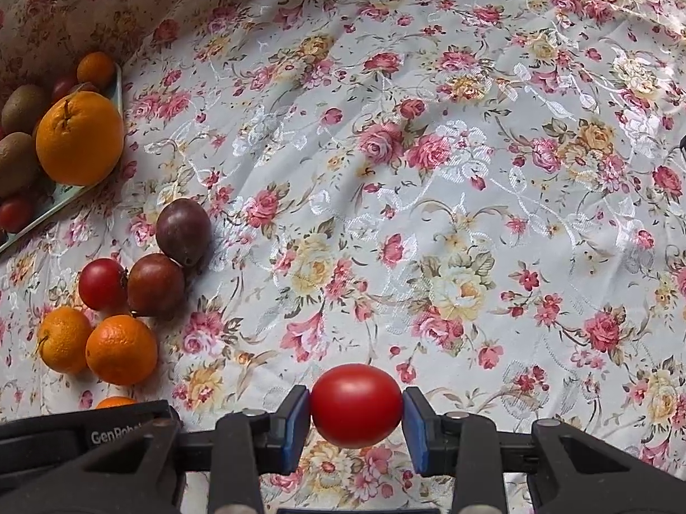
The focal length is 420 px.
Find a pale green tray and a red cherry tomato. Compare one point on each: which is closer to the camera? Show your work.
Pale green tray: at (64, 196), depth ≈ 26.4 cm
Red cherry tomato: at (356, 406), depth ≈ 12.0 cm
Comparison: 12.0 < 26.4
Closer to the camera: red cherry tomato
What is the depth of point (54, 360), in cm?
20.0
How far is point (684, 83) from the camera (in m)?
0.234
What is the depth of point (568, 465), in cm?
6.8
